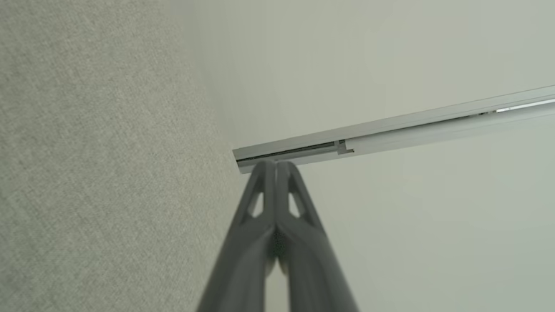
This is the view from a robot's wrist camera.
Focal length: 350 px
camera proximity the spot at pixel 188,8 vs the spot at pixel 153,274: the spot at pixel 153,274
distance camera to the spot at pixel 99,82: 8.9 in
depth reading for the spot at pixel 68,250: 7.1 in
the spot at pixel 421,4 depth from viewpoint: 23.5 in
